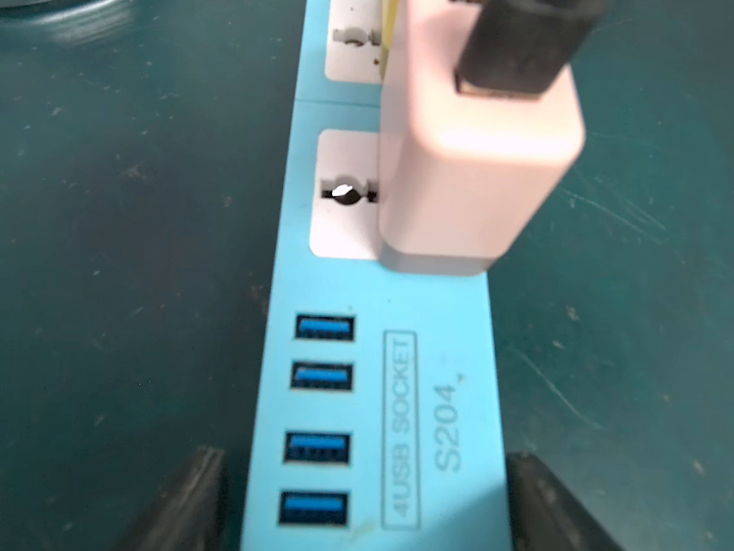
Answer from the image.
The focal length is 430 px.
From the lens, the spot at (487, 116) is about 6 cm away.
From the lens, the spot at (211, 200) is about 13 cm away.
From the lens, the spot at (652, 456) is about 12 cm away.
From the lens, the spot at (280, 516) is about 8 cm away.
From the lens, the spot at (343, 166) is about 10 cm away.
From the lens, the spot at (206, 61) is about 15 cm away.
